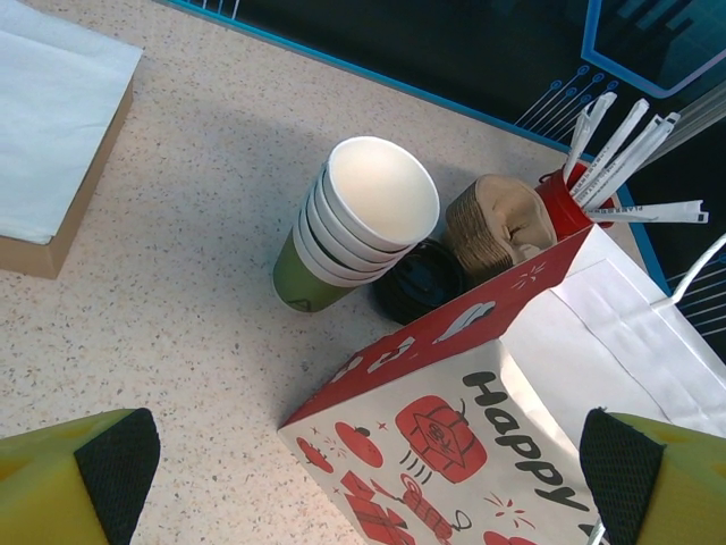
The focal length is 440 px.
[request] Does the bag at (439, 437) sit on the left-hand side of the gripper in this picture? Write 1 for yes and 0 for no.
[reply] 0
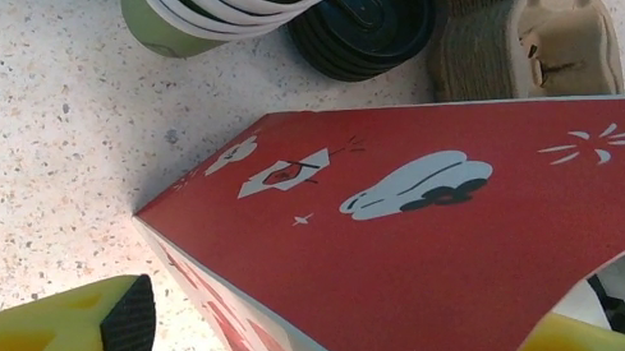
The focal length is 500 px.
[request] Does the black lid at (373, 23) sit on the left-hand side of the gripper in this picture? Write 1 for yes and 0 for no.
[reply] 0
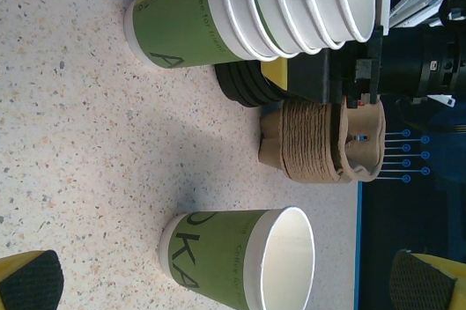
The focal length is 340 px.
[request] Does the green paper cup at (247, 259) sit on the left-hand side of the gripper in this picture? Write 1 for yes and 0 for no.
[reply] 0
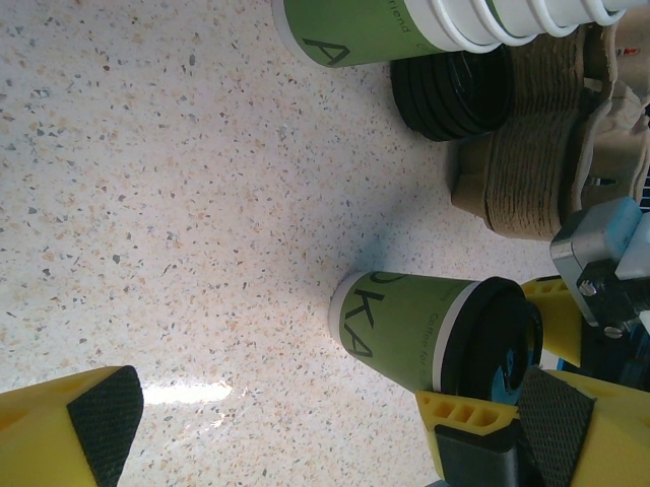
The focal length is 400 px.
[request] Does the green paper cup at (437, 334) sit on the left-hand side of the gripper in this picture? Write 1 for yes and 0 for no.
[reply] 0
